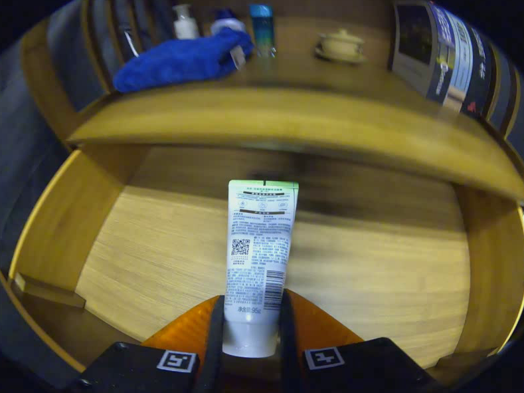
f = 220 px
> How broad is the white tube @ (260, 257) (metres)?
~0.036 m
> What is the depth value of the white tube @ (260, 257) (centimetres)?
~12.8 cm
